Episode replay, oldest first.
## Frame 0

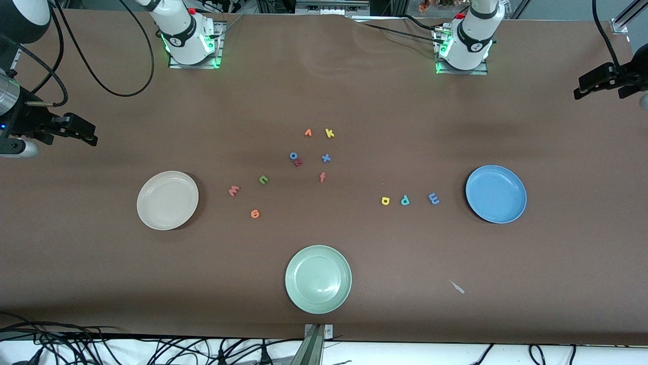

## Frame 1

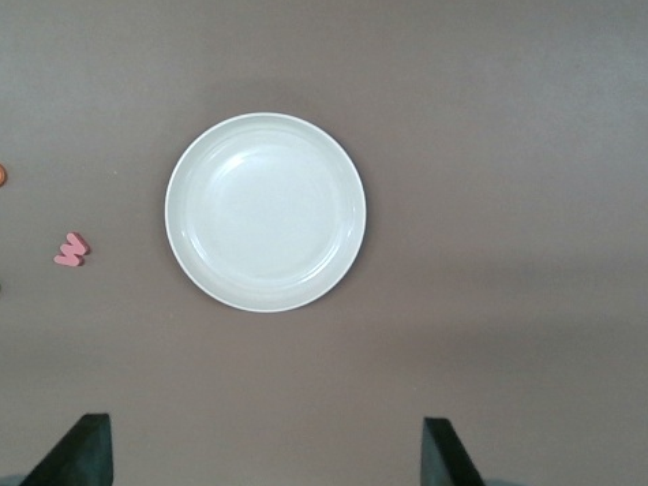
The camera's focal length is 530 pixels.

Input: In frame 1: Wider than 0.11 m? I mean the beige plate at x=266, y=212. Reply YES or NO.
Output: YES
